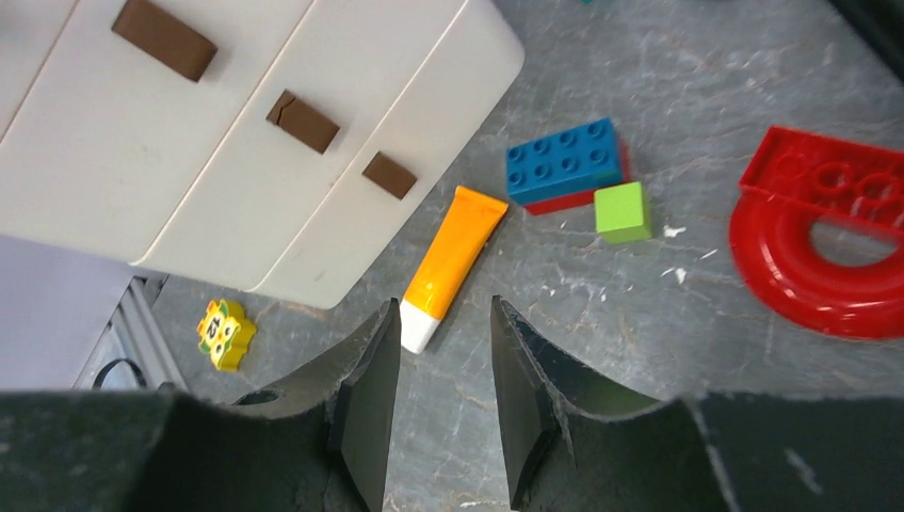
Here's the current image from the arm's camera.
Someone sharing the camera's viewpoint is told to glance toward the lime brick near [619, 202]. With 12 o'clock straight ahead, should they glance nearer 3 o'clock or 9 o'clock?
3 o'clock
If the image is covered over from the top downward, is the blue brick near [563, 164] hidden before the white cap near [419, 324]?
yes
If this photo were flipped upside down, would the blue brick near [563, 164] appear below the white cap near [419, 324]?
yes
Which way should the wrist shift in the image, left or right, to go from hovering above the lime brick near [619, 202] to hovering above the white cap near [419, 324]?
left
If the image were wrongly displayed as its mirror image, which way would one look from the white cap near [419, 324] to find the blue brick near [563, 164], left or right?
left
